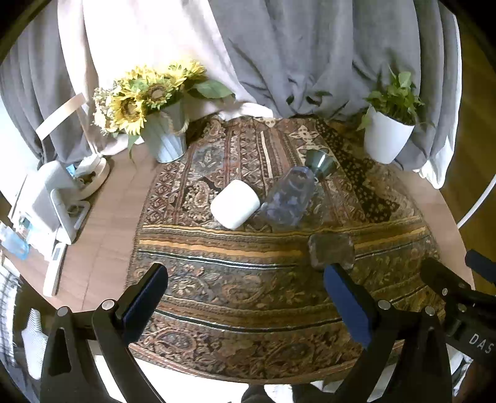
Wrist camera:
**Question:** hey, quick one: which side does the sunflower vase need to scoot toward to be centred horizontally in the picture?
**Answer:** Right

**Question:** Please say which way the white plant pot at x=387, y=139 must be moved horizontally for it to be centred in this photo.
**Answer:** Left

**Question:** When the patterned cloth at x=248, y=279 is moved over to the sunflower vase, does it end up farther from the camera or closer to it?
**Answer:** Farther

**Question:** As the camera sees it, how much left or right, up or down, and forward or back does the white plant pot at x=387, y=139 need to travel to get to the metal funnel at x=321, y=163?
**Answer:** Left by 213 millimetres; down by 85 millimetres; forward by 1 millimetre

**Question:** In the picture, would the metal funnel be moved right or left to get to the white cap at x=236, y=205?
**Answer:** Left

**Question:** For reaching the white plant pot at x=387, y=139, does the white cap at x=236, y=205 go up or down in the picture?
**Answer:** Up

**Question:** For grasp planning: is the width of the white cap at x=236, y=205 less than 50 millimetres?
**Answer:** No

